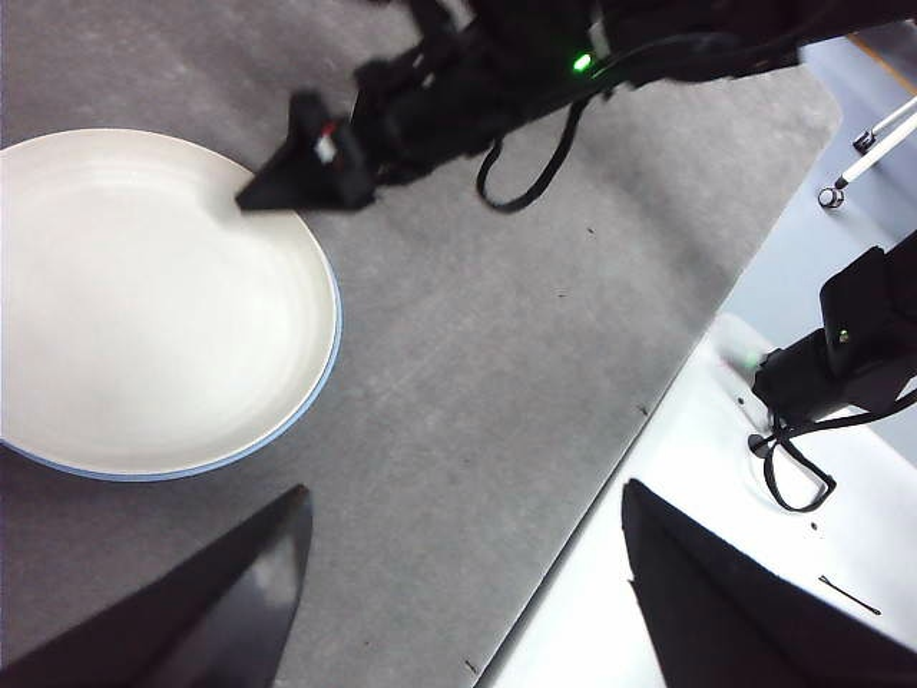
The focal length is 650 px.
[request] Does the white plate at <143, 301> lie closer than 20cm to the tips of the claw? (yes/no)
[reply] No
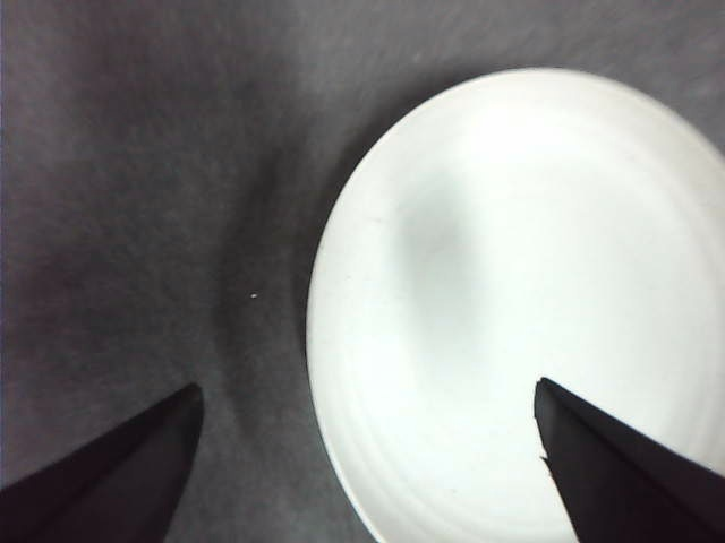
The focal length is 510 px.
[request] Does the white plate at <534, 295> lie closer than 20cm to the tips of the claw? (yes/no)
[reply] Yes
